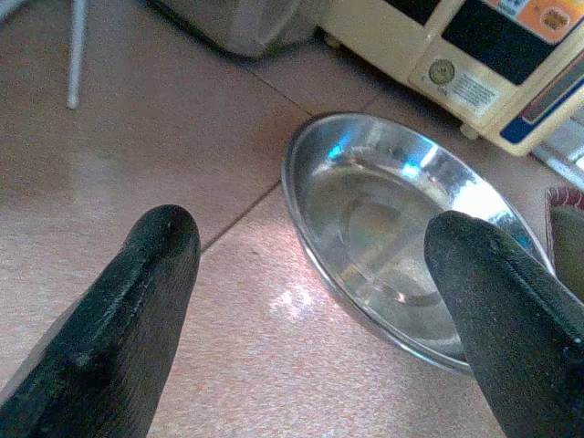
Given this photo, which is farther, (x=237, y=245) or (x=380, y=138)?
(x=380, y=138)

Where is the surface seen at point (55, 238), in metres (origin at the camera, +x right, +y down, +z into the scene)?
(-0.090, 0.007, 0.136)

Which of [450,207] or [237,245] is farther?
[450,207]

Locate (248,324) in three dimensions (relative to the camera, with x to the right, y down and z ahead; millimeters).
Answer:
(-19, 42, 146)

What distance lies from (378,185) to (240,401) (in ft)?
0.520

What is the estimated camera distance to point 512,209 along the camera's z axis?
0.225 metres

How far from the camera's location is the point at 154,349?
2.74 inches

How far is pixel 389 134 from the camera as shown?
23.3cm

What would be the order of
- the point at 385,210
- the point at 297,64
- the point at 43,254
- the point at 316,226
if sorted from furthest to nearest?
the point at 297,64
the point at 385,210
the point at 316,226
the point at 43,254

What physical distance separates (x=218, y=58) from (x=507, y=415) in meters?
0.253

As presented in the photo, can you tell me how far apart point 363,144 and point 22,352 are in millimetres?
197

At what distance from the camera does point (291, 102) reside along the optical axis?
0.257 meters

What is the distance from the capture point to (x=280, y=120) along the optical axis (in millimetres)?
239

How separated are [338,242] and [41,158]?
0.141m

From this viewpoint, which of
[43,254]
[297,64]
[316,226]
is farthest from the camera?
[297,64]

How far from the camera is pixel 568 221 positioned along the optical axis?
1.227ft

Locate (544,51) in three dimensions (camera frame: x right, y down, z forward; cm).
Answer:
(17.4, -11.7, 25.4)

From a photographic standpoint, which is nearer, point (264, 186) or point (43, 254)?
point (43, 254)

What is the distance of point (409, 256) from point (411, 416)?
0.283ft

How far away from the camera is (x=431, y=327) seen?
0.602 ft

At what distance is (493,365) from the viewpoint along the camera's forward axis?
0.075 m

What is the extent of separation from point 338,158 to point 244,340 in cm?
12.9

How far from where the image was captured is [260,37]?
0.239m
